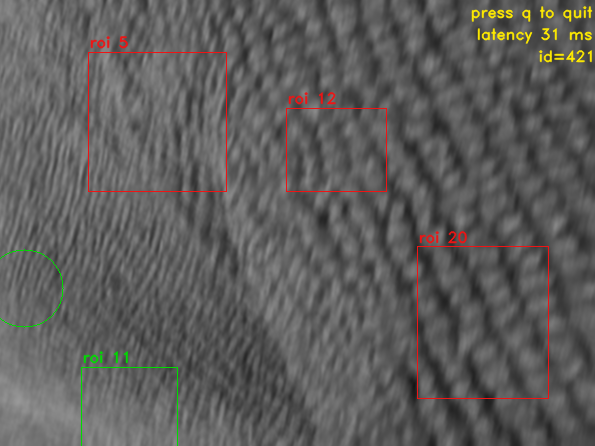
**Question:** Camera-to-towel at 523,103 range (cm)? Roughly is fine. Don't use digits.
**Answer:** Six centimetres.

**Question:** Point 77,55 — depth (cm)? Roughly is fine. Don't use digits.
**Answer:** Nine centimetres.

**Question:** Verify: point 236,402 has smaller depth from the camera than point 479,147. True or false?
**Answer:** False.

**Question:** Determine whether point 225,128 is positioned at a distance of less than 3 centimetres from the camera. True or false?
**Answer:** False.

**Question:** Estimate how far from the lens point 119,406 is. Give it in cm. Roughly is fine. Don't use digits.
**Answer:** Eleven centimetres.

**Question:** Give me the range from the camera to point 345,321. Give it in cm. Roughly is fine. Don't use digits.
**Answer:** Seven centimetres.

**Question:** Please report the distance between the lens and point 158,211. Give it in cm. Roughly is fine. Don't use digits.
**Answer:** Nine centimetres.

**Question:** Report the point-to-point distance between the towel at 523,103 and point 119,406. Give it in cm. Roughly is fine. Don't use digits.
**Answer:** Seven centimetres.

